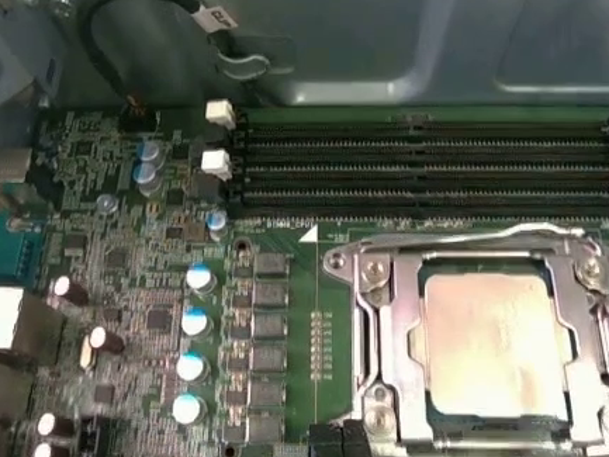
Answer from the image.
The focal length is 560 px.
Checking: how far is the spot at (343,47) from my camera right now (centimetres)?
18.9
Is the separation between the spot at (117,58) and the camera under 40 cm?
yep
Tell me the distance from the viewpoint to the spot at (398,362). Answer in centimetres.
16.9
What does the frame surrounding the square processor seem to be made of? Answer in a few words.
Shiny silver metal
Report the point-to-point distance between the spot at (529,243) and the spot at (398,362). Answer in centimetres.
6.0
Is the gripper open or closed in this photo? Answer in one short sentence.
The gripper can't be clearly seen, so it's not possible to tell.
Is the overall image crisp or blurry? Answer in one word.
Blurry
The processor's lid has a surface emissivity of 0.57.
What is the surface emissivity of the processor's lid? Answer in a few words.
An emissivity of 0.57
